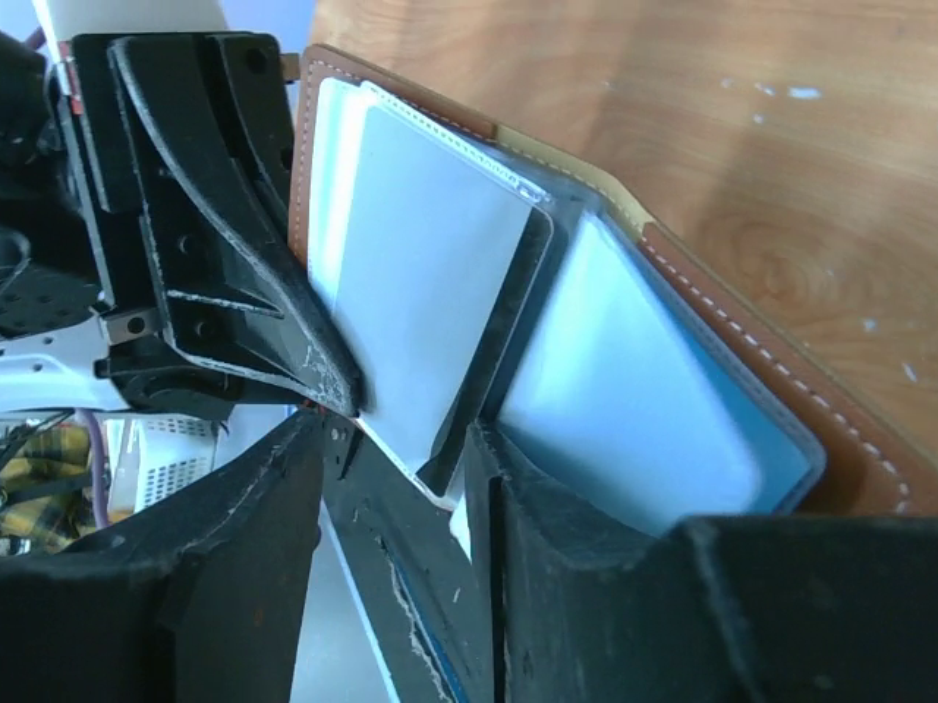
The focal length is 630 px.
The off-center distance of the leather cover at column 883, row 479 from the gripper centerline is 71 mm right.
